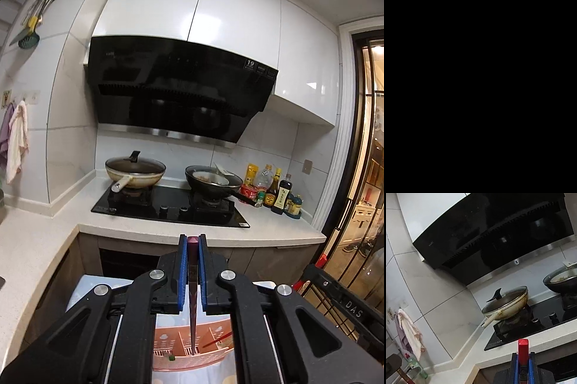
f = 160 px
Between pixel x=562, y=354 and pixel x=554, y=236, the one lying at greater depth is pixel x=554, y=236.
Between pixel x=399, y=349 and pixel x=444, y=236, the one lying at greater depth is pixel x=399, y=349.
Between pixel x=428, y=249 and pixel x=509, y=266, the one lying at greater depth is pixel x=509, y=266.
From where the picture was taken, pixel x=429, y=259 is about 1.00 m away.
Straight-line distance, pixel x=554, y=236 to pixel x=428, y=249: 0.80 m.
